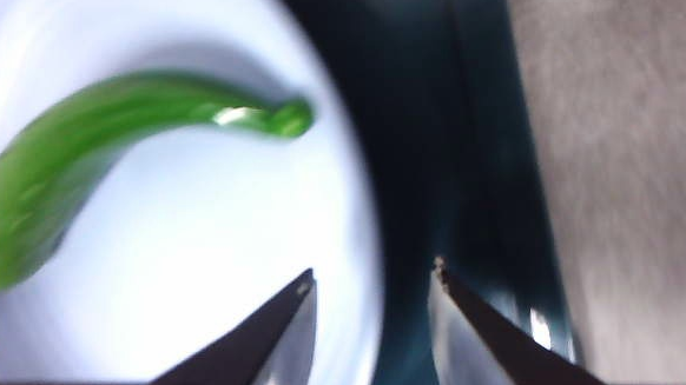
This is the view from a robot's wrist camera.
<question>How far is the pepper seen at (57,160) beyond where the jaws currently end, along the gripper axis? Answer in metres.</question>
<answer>About 0.054m.</answer>
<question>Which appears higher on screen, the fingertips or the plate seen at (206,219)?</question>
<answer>The plate seen at (206,219).</answer>
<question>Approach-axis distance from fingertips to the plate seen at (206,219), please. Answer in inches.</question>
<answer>About 2.3in.</answer>
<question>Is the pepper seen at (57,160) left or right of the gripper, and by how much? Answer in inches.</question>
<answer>Left 3.9in.</answer>
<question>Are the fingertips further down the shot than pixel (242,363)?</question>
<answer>No.</answer>
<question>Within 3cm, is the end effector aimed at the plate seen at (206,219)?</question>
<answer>No.</answer>
